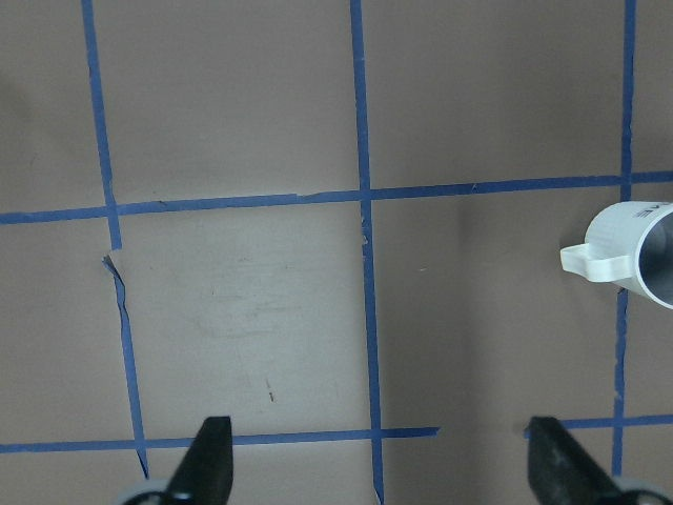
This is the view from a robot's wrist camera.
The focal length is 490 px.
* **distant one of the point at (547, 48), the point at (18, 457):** The point at (18, 457)
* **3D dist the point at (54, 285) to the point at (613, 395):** 55.7 cm
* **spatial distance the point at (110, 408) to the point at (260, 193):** 26.7 cm
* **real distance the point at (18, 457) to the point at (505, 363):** 50.5 cm
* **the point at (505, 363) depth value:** 47.4 cm
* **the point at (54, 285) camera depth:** 47.2 cm
